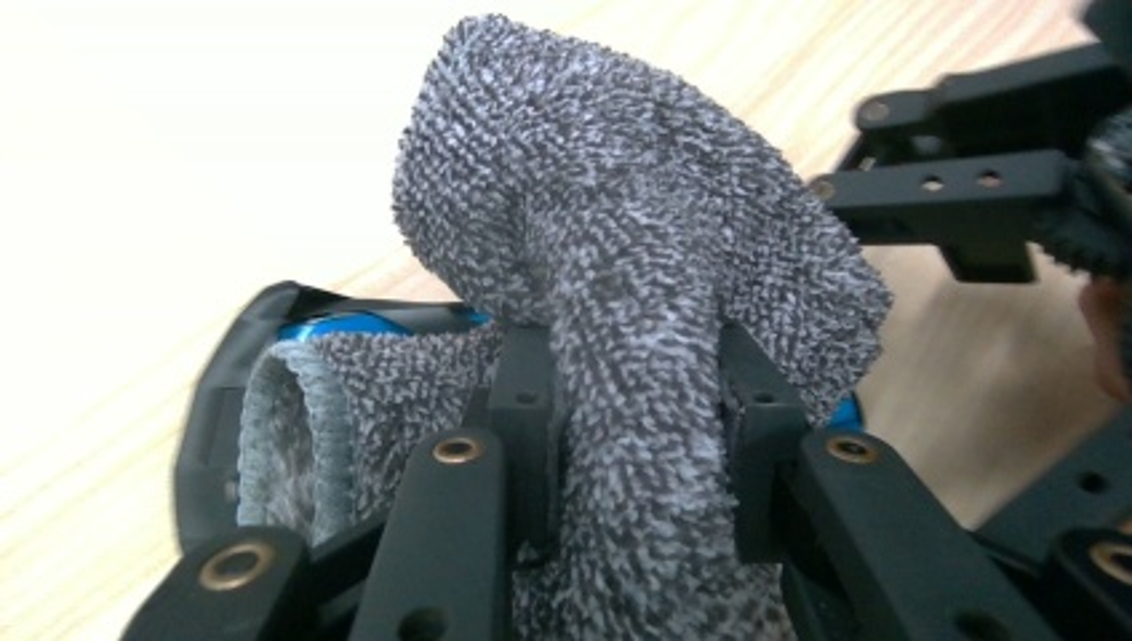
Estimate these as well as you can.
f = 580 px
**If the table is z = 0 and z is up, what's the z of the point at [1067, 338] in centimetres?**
0.0 cm

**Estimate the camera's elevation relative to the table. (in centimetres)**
14.7 cm

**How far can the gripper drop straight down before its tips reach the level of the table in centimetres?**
4.6 cm

